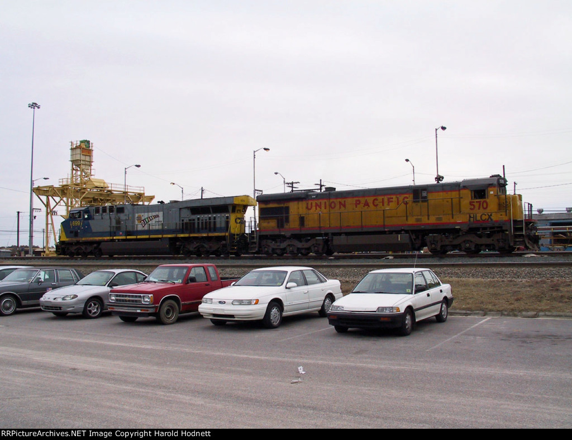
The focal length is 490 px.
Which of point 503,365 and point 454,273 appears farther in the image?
point 454,273

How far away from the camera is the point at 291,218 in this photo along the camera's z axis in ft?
91.4

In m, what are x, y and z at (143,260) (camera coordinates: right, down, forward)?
(-9.00, 2.56, 30.92)

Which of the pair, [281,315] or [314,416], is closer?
[314,416]

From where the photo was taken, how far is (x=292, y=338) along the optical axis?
9.88 m

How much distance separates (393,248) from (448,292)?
1312cm

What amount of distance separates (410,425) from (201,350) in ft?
16.2

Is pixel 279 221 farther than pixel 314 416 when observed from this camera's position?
Yes

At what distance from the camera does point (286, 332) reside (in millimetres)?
10625

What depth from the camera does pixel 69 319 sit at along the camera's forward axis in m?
13.3

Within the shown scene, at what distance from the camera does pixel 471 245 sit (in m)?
23.1

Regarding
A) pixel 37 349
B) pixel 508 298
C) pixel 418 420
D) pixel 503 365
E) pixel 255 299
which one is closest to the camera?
pixel 418 420

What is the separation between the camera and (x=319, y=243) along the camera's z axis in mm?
26938

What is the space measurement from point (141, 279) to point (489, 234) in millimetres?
16083

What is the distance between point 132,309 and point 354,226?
16.2m

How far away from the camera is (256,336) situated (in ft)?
33.5

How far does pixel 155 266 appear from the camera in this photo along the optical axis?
25.7 metres

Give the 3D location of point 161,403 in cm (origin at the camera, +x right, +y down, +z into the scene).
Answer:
(-143, 210, 559)

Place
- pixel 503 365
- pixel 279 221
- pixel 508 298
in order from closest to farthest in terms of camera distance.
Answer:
pixel 503 365
pixel 508 298
pixel 279 221

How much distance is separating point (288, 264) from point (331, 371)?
15350mm

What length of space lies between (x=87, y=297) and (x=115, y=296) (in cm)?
147

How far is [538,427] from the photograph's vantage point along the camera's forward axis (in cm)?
462

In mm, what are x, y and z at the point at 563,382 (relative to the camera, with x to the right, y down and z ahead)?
(3513, 2052, 6176)
